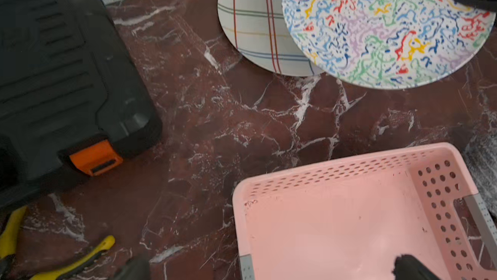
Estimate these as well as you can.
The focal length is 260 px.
### Relative to the gripper, where exactly is the plate at (379,24): left/right, above/below, ahead/behind?
5 inches right, then 2 inches up, then 11 inches forward

### What's the fingertip-to-target distance if the target is the toolbox at (31,111)?
About 12 inches

### Moving forward 5.7 inches along where it's aimed, does the hand stay short of the cloth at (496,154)? Write 1 for yes and 0 for no.
1

